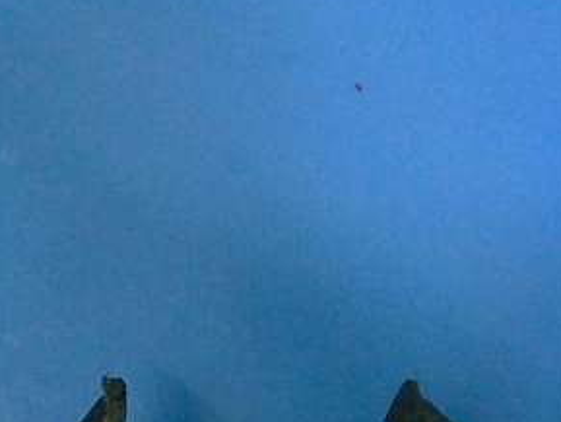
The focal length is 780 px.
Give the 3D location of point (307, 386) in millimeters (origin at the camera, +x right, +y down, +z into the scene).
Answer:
(4, 26, 117)

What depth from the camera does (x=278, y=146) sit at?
130 mm

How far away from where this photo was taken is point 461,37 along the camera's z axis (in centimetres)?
14.3

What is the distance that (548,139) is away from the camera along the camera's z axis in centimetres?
14.0

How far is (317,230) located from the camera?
0.414 ft

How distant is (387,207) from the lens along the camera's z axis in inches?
5.12

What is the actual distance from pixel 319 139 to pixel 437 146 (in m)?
0.02

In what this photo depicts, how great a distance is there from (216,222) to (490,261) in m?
0.04

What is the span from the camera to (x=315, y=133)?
0.432 feet

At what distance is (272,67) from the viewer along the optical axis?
0.13 m

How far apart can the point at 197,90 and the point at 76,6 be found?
2.5cm

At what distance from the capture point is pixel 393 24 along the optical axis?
141mm

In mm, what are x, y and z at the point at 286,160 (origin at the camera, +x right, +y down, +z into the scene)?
(1, -8, 129)

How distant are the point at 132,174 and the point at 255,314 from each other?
0.096 ft

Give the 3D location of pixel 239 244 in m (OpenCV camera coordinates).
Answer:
(-0.007, 0.005, 0.123)

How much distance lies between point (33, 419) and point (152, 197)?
38 mm

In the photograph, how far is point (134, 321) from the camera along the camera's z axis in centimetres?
11.6

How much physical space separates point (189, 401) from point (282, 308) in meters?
0.02
